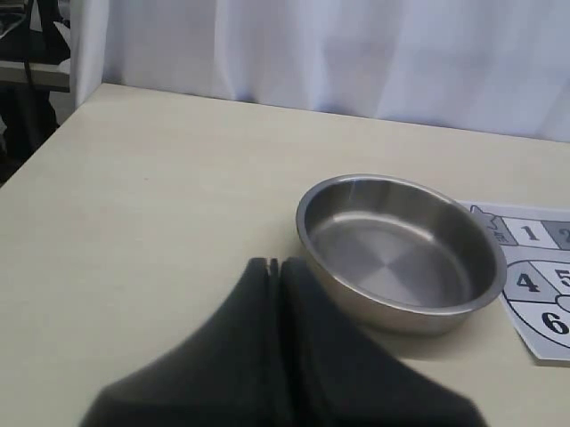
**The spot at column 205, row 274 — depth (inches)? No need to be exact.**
That's 15 in.

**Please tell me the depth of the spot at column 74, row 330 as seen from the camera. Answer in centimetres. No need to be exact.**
Around 31 cm.

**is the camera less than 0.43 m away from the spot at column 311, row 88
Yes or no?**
no

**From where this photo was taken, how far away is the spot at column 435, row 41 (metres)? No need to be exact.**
Maybe 0.61 m.

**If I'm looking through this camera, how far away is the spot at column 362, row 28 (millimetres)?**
Around 604 mm.

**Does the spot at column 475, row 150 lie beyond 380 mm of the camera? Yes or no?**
yes

